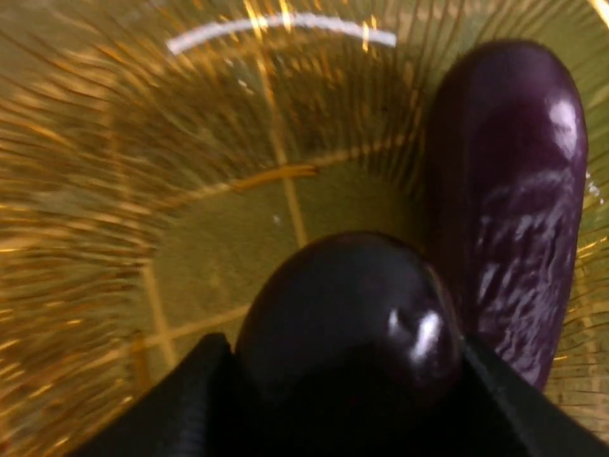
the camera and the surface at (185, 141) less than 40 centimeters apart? yep
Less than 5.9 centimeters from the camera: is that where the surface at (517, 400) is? nope
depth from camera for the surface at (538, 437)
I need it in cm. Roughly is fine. 8 centimeters
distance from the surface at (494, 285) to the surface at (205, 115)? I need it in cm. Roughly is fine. 10 centimeters
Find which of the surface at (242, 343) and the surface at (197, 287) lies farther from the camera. the surface at (197, 287)
